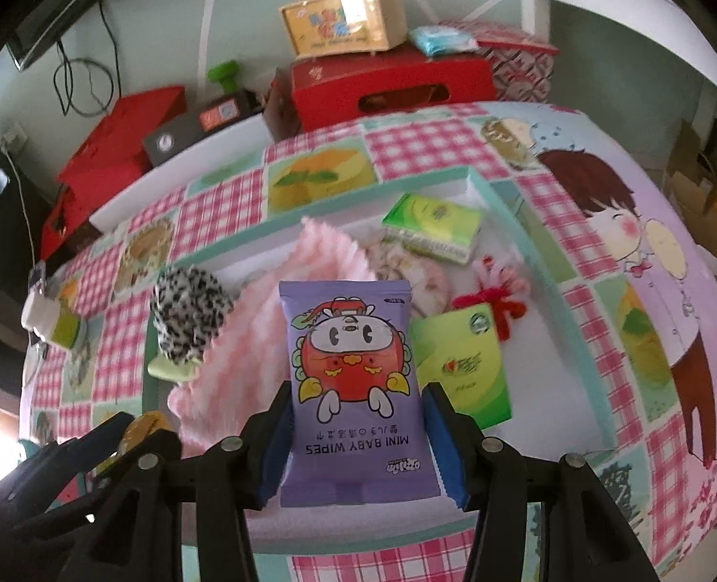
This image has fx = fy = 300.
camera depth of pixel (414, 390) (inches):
4.3
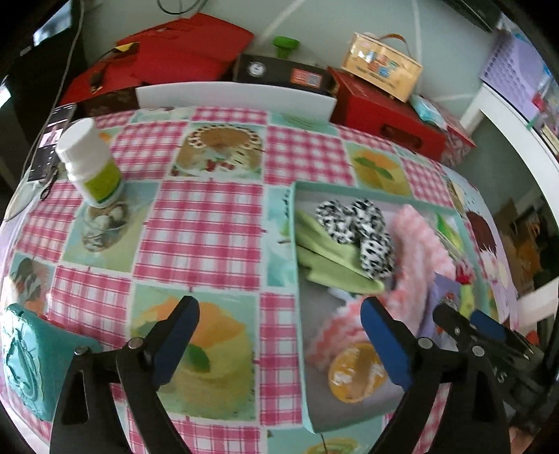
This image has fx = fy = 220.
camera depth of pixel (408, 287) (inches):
5.9
